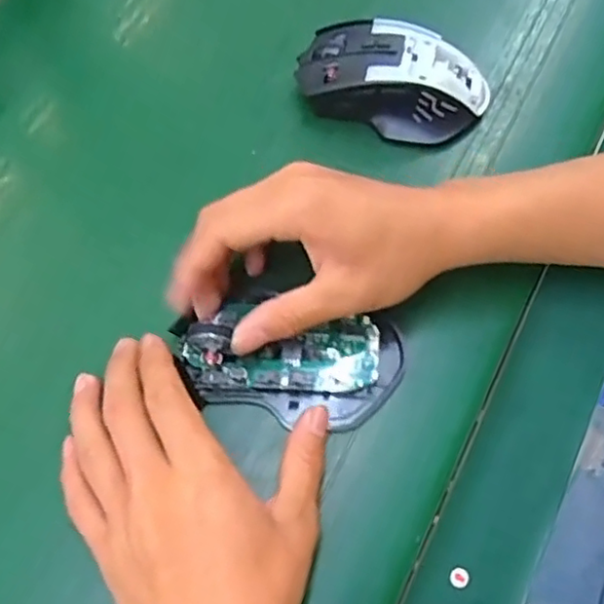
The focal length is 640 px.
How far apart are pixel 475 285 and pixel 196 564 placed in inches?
7.80

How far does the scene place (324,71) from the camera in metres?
0.40

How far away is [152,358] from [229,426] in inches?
2.04

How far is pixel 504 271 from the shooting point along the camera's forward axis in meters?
0.34

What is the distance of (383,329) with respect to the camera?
34.2 cm

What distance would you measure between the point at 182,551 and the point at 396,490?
11.1 cm

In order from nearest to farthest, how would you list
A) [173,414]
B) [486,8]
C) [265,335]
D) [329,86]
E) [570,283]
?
[173,414] → [265,335] → [570,283] → [329,86] → [486,8]

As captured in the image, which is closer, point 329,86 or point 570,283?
point 570,283

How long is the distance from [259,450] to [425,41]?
25.8cm

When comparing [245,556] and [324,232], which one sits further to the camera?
[324,232]

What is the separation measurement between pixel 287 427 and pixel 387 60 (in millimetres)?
218

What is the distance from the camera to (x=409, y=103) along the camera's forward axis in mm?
381

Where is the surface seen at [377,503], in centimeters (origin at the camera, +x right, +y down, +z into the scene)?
(3.7, 9.8, 30.9)

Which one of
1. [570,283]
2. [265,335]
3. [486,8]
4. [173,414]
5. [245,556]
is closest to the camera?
[245,556]

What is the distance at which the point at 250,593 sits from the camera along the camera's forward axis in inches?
9.81

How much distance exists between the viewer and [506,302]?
34.4 cm

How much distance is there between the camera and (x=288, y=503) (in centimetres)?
27.6

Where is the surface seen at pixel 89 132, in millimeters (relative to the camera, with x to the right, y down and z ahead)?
(-204, -162, 634)

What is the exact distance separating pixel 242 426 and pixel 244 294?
0.237 feet

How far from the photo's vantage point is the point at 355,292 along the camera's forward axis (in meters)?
0.30

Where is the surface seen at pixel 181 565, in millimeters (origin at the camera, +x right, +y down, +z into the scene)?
(-47, 104, 253)

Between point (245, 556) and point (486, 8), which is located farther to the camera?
point (486, 8)

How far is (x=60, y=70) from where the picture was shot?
1.869ft
